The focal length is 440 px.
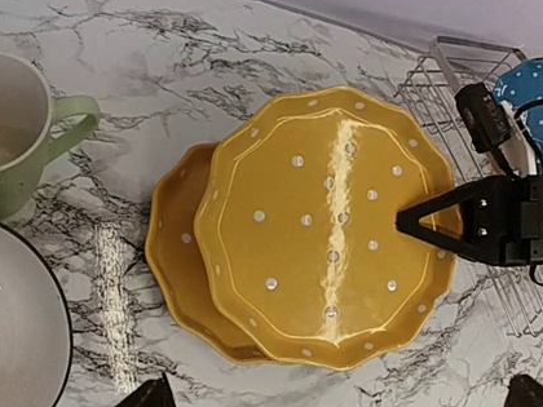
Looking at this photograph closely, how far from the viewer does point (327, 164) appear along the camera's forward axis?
301mm

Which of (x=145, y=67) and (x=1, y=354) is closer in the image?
(x=1, y=354)

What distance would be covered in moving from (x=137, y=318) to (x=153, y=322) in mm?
12

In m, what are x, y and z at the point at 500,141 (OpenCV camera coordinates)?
(0.176, -0.047, 0.300)

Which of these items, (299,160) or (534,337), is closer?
(299,160)

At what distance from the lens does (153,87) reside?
0.387 meters

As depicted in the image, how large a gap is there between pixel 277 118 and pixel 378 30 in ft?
1.326

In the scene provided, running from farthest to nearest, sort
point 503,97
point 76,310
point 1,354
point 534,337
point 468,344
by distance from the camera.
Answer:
point 503,97
point 534,337
point 468,344
point 76,310
point 1,354

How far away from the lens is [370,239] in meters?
0.307

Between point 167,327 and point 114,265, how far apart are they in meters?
0.060

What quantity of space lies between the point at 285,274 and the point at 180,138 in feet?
0.536

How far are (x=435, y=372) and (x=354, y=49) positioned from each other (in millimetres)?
423

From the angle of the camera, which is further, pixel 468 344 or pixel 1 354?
pixel 468 344

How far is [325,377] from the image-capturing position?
35.6 cm

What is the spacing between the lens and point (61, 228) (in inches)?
11.88

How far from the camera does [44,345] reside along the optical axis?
210 millimetres

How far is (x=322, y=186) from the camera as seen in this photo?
300 millimetres

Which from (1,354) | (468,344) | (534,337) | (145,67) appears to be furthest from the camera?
(534,337)

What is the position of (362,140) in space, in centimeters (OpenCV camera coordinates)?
(6.6, -4.6, 30.8)

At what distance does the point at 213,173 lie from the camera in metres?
0.275

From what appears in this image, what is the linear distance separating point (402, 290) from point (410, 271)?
0.015 metres

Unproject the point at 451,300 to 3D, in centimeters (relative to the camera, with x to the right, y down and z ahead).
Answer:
(20.6, 11.5, 46.7)

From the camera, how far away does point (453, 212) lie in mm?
309
